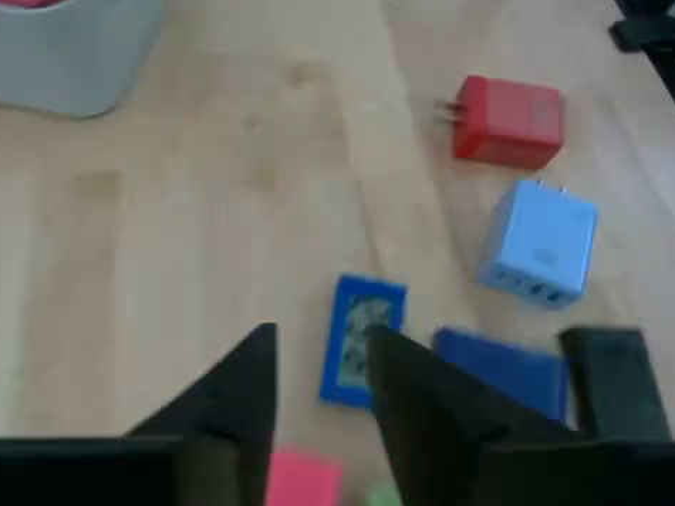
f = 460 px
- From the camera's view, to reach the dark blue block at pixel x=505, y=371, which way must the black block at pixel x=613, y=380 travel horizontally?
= left
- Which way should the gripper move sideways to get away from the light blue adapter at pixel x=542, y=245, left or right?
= left
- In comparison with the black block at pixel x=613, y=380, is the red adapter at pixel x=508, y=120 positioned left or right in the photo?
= left
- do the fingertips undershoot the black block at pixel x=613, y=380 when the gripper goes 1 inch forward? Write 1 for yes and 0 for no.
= 1
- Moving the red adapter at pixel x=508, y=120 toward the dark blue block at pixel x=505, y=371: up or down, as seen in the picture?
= down
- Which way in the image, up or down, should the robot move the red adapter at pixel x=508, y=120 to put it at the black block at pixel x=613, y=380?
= down
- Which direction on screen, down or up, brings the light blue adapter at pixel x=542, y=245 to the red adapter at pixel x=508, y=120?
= up
